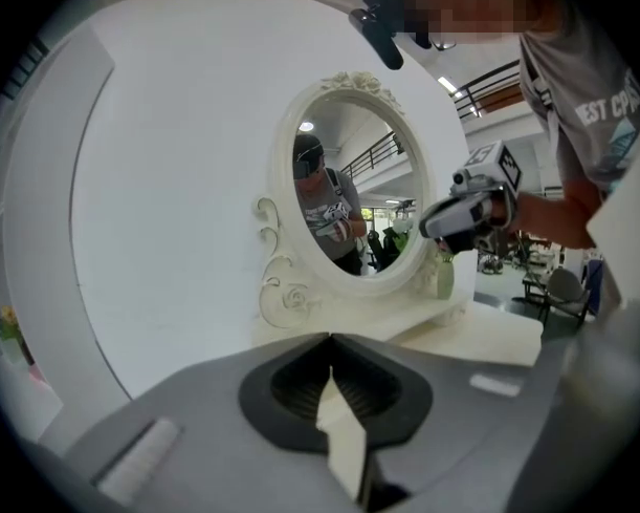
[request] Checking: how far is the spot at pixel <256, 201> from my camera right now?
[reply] Roughly 31.1 centimeters from the viewpoint.
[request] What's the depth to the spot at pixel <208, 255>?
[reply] 31.0 centimeters.
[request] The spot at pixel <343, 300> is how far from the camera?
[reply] That's 39.5 centimeters.
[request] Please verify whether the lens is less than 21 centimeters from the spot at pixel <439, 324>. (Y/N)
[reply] N
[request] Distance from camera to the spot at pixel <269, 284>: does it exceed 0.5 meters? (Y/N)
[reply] N
